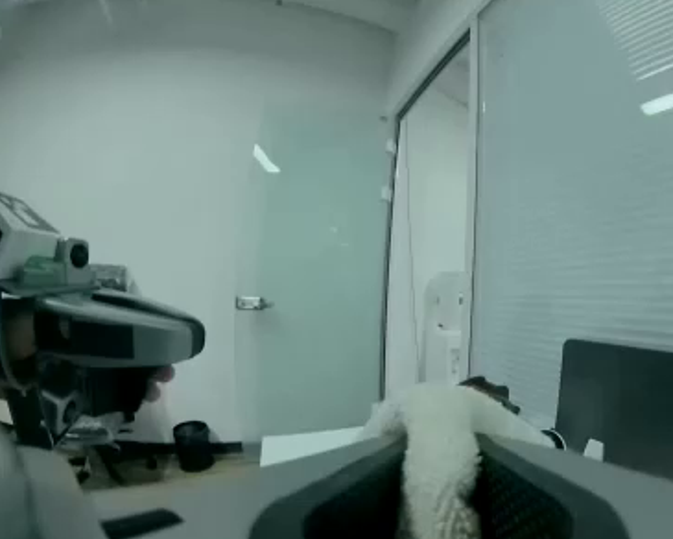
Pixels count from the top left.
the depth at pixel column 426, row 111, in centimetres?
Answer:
Around 170.6 centimetres.
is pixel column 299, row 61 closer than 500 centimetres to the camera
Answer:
Yes.
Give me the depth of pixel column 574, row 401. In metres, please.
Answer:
Around 0.380 metres.
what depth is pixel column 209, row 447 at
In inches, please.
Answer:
Around 68.1 inches.
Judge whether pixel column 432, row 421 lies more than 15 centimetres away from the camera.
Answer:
No.
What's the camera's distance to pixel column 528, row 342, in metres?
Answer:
Around 0.572 metres.
